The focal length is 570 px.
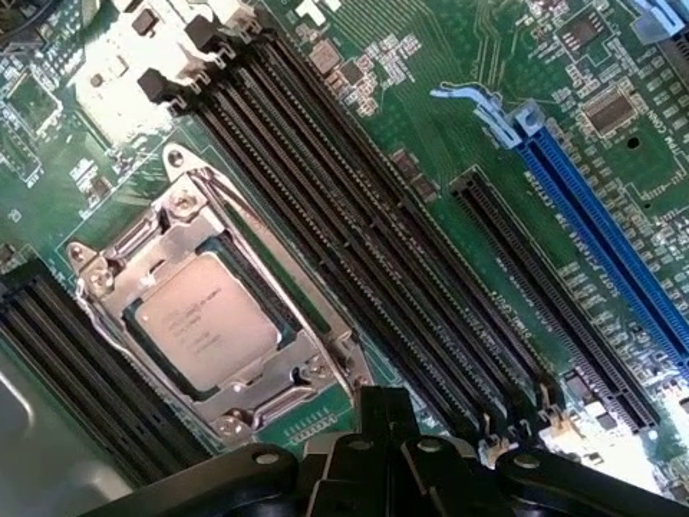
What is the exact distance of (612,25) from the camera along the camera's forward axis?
0.139m

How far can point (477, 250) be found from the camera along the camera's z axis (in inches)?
6.55

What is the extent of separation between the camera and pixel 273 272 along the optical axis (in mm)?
182

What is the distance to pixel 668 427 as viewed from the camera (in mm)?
171

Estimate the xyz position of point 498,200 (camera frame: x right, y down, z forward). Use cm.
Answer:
(4.2, -1.6, 15.4)

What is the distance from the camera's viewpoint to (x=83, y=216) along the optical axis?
0.195 metres

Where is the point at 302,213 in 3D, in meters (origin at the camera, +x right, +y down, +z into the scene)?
(-0.013, -0.014, 0.175)

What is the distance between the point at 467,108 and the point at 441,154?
0.014 meters

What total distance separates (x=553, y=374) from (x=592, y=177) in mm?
61

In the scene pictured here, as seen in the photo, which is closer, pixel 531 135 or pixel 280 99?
pixel 531 135

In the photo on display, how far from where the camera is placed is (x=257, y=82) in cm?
15.9

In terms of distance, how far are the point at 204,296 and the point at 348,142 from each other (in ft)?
0.229

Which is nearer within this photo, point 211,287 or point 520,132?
point 520,132

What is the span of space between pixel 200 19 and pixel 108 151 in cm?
6.3

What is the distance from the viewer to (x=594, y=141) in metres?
0.149

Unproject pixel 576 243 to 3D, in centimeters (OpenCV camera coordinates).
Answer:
(6.5, -0.4, 15.9)

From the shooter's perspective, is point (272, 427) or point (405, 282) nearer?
point (405, 282)

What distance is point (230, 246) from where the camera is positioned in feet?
0.591

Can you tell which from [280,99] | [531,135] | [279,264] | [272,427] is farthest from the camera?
[272,427]

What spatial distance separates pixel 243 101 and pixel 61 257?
0.318 ft

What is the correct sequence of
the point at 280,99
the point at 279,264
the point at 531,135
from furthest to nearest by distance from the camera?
the point at 279,264 > the point at 280,99 > the point at 531,135

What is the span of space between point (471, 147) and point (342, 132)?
3.6cm

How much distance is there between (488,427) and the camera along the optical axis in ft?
0.579
